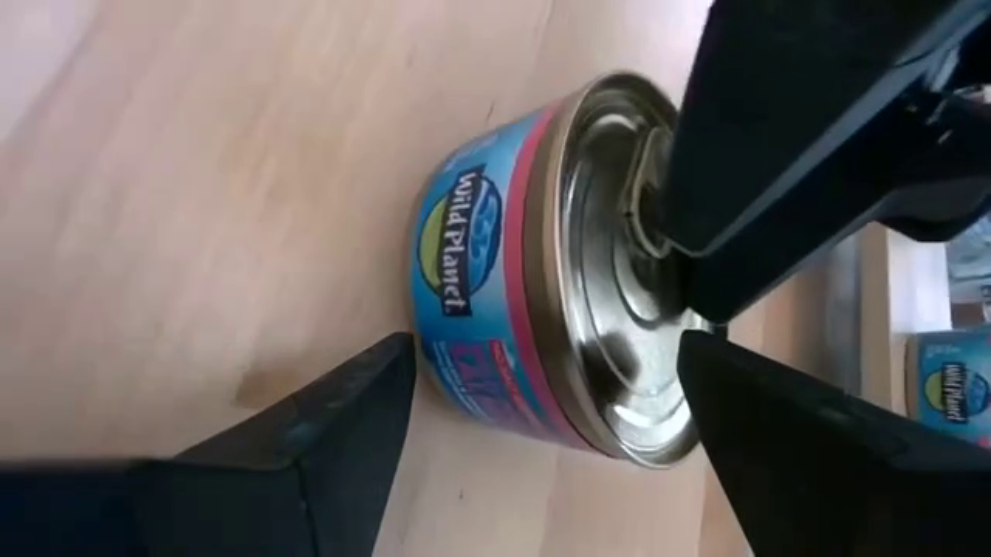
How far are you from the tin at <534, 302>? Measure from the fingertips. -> 0.9 in
